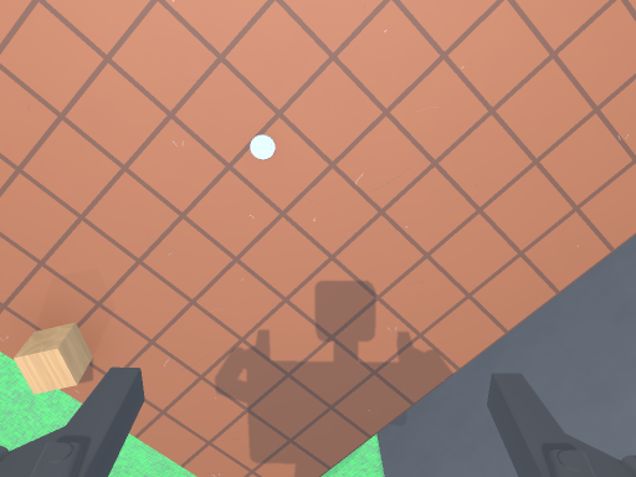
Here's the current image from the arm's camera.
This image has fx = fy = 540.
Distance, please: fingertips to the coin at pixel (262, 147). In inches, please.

Close to 11.4 inches.

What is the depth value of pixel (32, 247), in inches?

It's 16.7 inches away.

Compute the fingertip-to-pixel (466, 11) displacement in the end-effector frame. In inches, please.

3.9 inches to the right, 3.5 inches up and 11.4 inches forward to reach pixel (466, 11).

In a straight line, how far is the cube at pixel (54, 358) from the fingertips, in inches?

I estimate 14.4 inches.

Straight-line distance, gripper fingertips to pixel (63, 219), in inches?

My estimate: 13.8 inches.

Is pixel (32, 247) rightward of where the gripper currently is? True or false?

false

